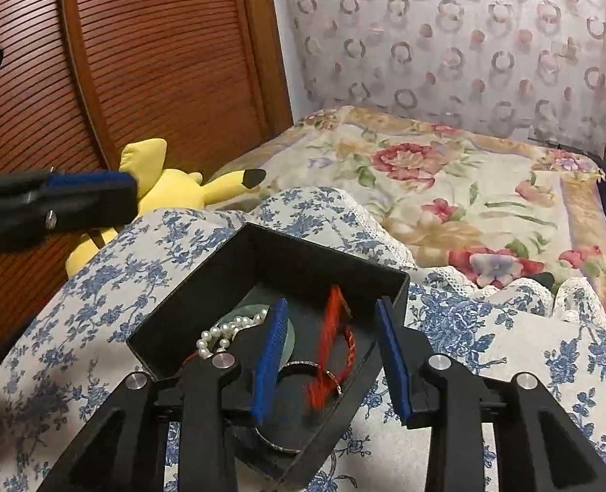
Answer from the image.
How far apart, point to point, are the spot at pixel (x=177, y=214) and the spot at pixel (x=420, y=152)? Use centimetres. A rough figure will do.
Roughly 88 cm

Estimate depth: the spot at pixel (x=380, y=235). Use centimetres. A rough figure will do.
Roughly 65 cm

Say whether the spot at pixel (x=420, y=152) sits closer to the lens than the spot at pixel (x=177, y=214) does. (Y/N)
N

the depth at the spot at pixel (x=386, y=65)? Use centimetres. A rough figure will do.
Roughly 161 cm

Looking at this photo, what's the depth of the spot at pixel (x=533, y=39)? Use centimetres. A rough figure will do.
Roughly 97 cm

How far does the camera sit from the spot at pixel (x=371, y=71)? Use centimetres. A rough figure will do.
Roughly 170 cm

